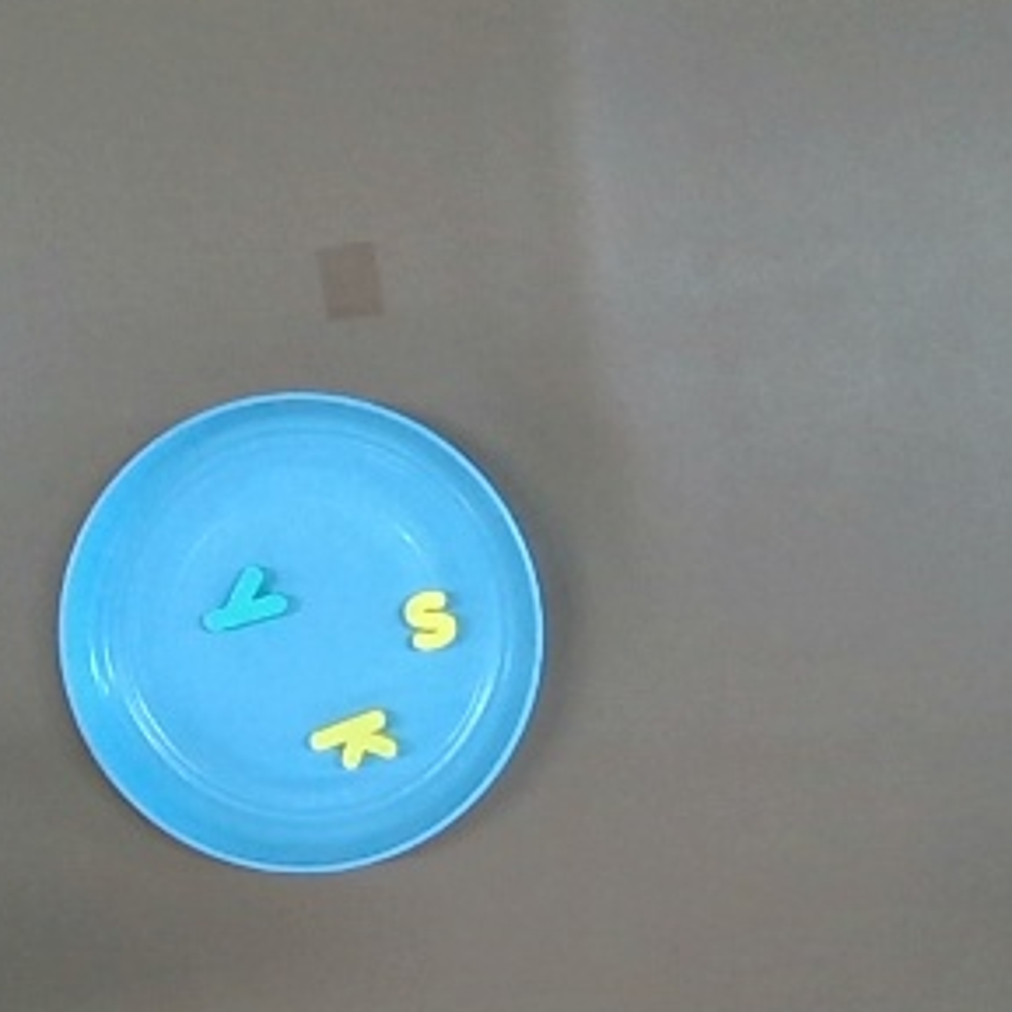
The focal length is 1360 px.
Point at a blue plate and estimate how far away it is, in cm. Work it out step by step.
Location: (152, 740)
Endpoints: (57, 633), (544, 633)
Span in pixels = 544 − 57 = 487 px
Real span ≈ 20.0 cm
Distance = focal length × real span ÷ span in pixels = 1360 × 20.0 ÷ 487 = 55.9 cm
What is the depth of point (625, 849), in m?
0.59
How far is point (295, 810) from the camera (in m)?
0.58
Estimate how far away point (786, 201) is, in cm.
56.5
